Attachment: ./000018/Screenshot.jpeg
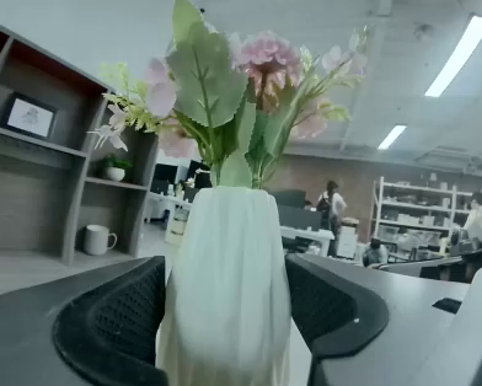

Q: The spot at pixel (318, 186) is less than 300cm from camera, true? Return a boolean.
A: false
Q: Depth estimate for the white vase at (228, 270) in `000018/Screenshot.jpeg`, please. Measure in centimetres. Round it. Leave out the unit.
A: 8
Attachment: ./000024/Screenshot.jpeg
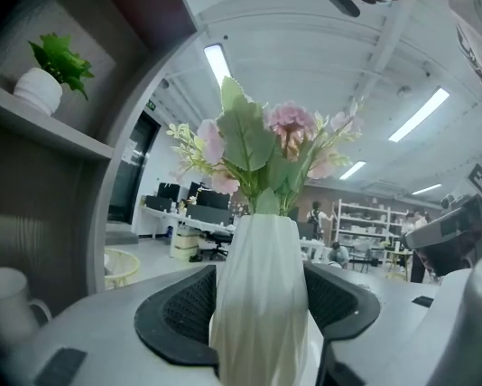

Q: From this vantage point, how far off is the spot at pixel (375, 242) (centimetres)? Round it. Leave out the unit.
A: 296
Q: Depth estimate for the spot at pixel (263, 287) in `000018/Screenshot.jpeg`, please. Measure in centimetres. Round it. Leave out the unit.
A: 8
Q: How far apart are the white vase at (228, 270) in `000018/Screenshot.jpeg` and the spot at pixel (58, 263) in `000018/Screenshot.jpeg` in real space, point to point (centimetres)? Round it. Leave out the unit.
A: 63
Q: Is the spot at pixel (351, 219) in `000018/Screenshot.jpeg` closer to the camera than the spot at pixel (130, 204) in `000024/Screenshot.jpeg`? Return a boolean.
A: false
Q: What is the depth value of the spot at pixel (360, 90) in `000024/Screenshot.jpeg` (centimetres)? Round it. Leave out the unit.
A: 120
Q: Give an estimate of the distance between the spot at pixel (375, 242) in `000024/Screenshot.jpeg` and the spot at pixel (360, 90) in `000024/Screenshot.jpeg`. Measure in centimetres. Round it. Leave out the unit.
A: 438
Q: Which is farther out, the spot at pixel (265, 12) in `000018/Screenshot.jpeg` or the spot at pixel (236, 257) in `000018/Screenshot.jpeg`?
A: spot at pixel (265, 12) in `000018/Screenshot.jpeg`
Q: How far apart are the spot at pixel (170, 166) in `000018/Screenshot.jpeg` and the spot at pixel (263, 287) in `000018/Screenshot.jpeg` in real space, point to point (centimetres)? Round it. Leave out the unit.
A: 345
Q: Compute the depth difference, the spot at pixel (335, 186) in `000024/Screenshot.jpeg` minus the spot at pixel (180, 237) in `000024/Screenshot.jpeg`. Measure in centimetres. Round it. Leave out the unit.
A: 173
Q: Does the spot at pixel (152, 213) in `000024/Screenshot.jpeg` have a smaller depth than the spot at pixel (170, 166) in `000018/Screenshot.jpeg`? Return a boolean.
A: true
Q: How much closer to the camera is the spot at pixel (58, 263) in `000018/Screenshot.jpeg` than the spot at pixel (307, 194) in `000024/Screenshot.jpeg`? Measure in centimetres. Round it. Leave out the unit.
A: 387
